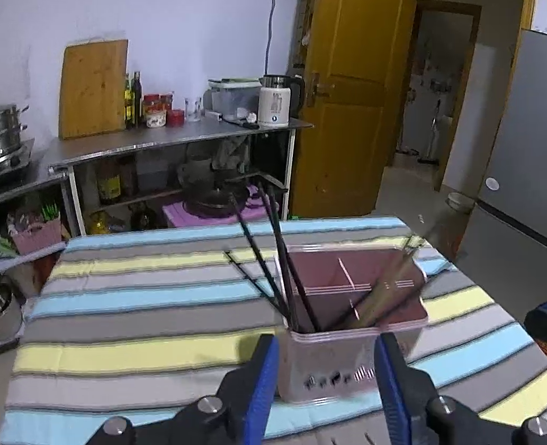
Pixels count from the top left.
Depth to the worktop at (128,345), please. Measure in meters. 0.36 meters
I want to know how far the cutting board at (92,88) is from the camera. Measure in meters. 1.23 meters
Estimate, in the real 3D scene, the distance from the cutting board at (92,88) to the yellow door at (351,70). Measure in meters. 1.34 meters
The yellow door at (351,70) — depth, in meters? 1.66 meters
